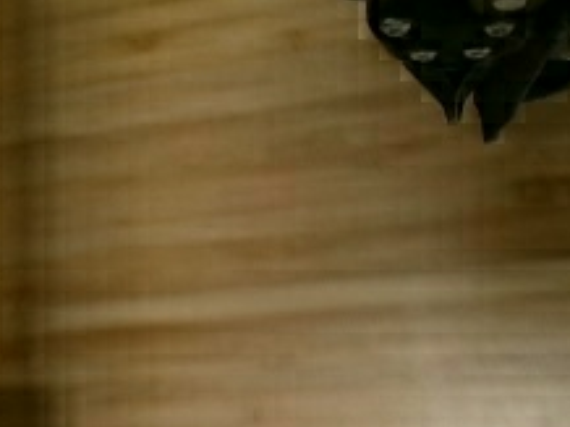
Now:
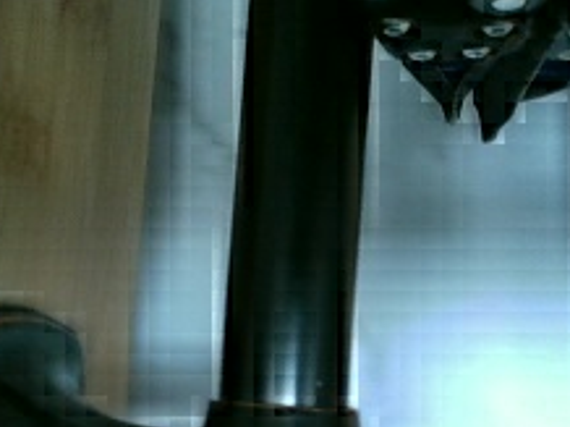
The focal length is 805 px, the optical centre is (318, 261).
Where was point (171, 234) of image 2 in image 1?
out of view
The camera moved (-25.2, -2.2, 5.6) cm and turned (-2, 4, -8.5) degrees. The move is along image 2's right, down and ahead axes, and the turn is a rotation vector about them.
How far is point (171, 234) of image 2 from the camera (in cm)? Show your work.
In image 1: out of view, so can't triangulate
Depth ≈ 23.6 cm
